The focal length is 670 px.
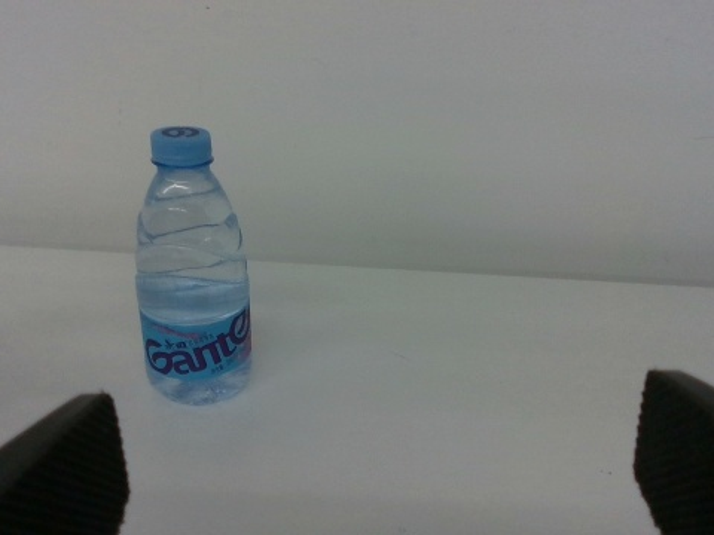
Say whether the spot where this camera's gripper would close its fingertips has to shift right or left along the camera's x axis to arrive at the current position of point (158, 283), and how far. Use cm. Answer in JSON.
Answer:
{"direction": "left", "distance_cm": 12.2}

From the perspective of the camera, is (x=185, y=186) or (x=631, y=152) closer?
(x=185, y=186)

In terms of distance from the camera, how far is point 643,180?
2.030 ft

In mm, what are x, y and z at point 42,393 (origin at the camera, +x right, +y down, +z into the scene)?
(-199, 79, 423)

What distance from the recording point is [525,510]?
1.192 ft

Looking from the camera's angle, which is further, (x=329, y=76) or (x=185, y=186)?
(x=329, y=76)

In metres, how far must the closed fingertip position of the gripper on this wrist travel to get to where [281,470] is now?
0.274

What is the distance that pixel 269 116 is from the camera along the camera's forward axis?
60.0cm

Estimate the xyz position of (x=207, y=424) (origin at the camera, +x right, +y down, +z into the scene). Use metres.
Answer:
(-0.091, 0.096, 0.408)

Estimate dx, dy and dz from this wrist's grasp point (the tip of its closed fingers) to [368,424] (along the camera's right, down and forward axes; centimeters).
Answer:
(0.1, 6.5, 30.0)

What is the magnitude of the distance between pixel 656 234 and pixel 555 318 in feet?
0.550

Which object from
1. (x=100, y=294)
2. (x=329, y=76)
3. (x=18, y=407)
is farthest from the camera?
(x=329, y=76)

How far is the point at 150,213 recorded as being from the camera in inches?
15.07

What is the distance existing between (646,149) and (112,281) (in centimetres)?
47.9

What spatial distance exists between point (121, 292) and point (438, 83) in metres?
0.320

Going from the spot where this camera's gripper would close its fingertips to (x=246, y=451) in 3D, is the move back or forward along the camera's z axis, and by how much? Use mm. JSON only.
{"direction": "forward", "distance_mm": 269}

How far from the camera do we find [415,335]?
0.516m

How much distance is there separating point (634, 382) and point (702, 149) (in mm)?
253

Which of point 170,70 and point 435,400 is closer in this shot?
point 435,400

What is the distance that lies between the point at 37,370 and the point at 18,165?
0.266 metres

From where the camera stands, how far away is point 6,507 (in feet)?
0.293

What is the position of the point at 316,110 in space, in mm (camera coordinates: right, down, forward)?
(-36, -139, 596)

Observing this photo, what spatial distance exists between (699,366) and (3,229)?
2.050 feet

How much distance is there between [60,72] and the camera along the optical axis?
0.587 meters

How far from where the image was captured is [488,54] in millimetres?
571

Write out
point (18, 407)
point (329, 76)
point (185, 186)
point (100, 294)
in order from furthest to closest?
point (329, 76)
point (100, 294)
point (18, 407)
point (185, 186)

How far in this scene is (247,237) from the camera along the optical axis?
0.651 m
